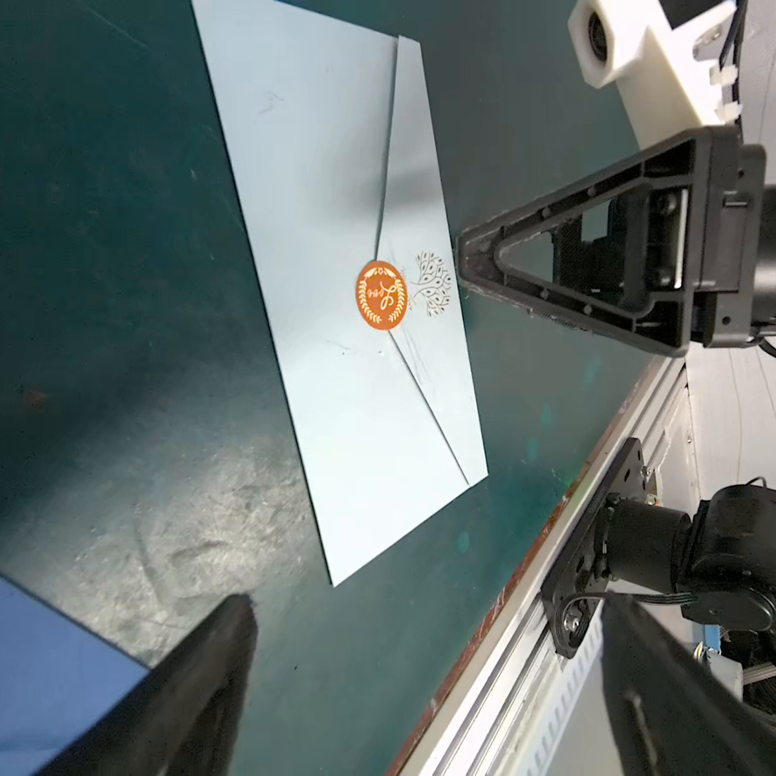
[request] For a loop over y counting up from 0 in top-left-origin pixel coordinates, which is reached first, the round orange seal or the envelope?
[reply] The envelope.
[request] In a coordinate system for this image where y increases upward, would the round orange seal get a lower y value than the envelope?
[reply] Yes.
